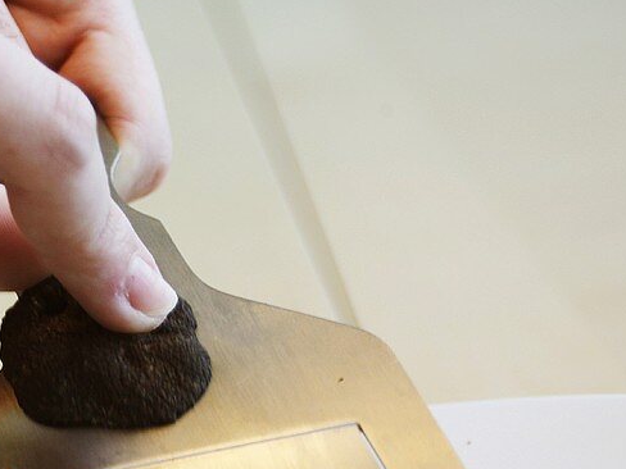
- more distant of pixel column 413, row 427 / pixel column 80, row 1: pixel column 80, row 1
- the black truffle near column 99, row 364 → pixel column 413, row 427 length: 5.4 cm
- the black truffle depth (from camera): 34.8 cm
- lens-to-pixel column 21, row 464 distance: 34.4 cm
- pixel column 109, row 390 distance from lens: 34.7 cm
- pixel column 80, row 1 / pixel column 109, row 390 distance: 14.0 cm
